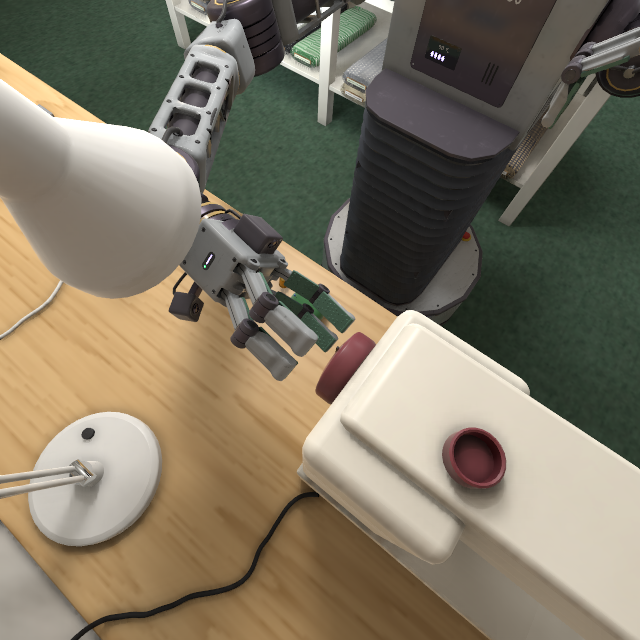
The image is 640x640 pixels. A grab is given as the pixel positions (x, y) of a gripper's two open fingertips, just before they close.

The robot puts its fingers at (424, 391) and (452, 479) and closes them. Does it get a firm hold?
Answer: No

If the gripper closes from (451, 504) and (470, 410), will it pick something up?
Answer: Yes

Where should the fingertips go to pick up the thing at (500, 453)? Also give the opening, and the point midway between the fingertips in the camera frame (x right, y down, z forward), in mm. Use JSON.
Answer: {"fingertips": [[455, 414], [486, 507]], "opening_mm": 61, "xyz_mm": [103, 95, 246]}

